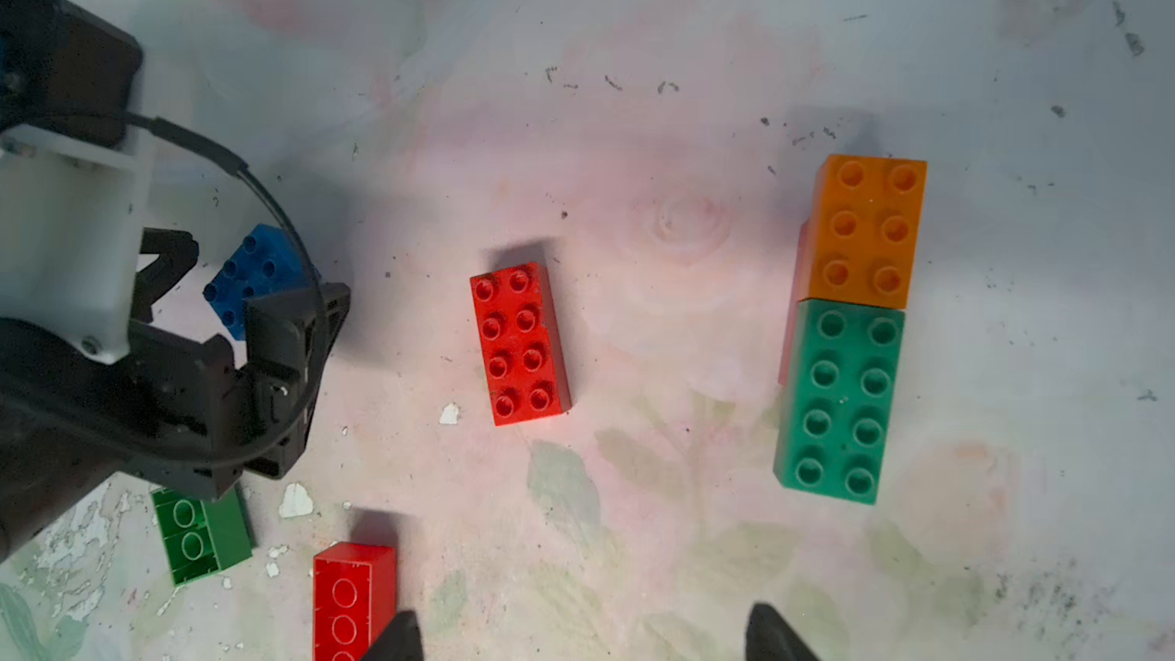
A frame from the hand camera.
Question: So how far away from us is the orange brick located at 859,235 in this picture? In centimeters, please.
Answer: The orange brick located at 859,235 is at a depth of 18.3 centimeters.

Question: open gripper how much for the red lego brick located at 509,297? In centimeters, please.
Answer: Side to side, the width of the red lego brick located at 509,297 is about 3.5 centimeters.

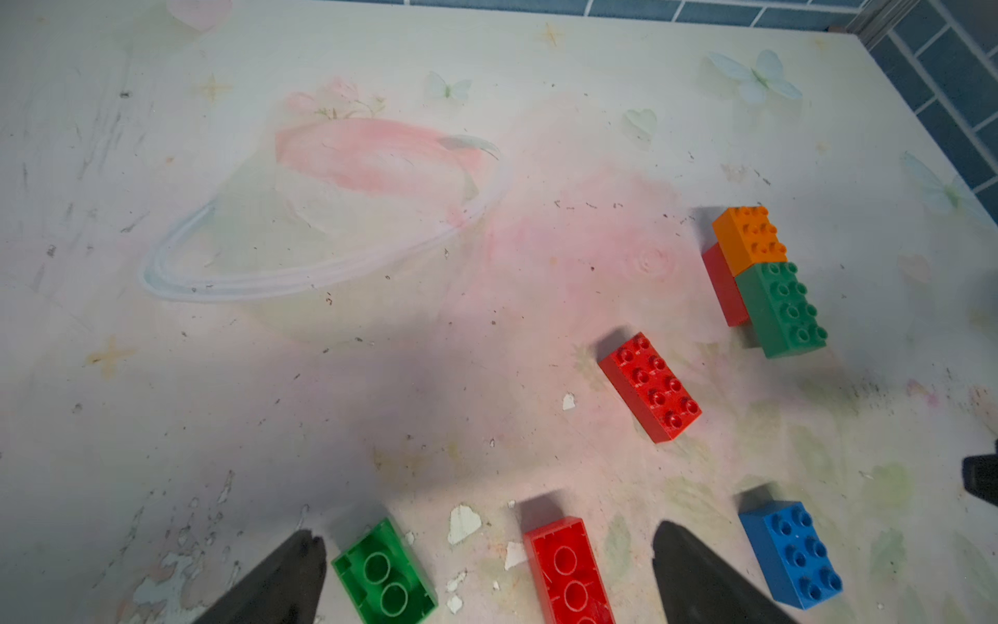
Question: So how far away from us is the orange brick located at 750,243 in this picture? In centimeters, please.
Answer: The orange brick located at 750,243 is at a depth of 26.0 centimeters.

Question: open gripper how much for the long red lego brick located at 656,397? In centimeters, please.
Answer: Side to side, the width of the long red lego brick located at 656,397 is about 3.5 centimeters.

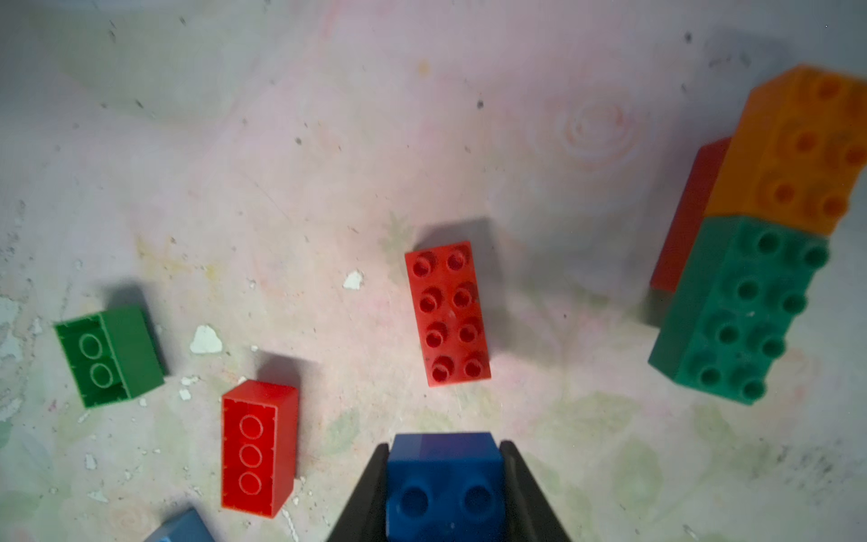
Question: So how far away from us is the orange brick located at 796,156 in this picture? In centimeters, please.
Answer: The orange brick located at 796,156 is at a depth of 10.8 centimeters.

